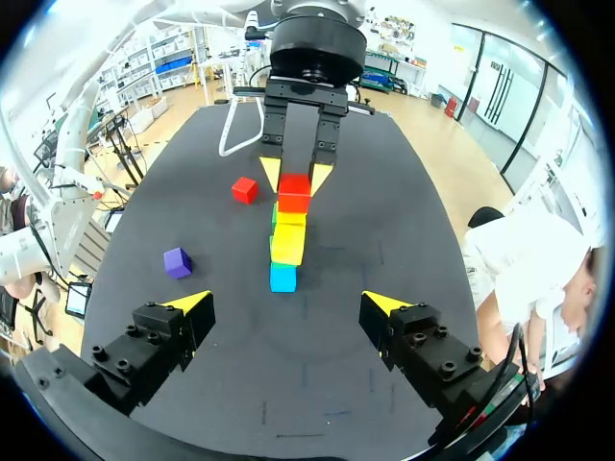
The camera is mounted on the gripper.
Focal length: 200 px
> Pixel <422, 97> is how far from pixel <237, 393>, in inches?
Around 212.2 inches.
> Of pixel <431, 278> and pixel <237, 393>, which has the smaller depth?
Pixel <237, 393>.
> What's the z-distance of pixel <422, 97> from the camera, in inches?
Around 131.6 inches.
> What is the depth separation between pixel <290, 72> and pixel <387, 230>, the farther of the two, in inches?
Around 6.9 inches.
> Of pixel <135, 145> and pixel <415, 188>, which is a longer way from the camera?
Pixel <135, 145>.
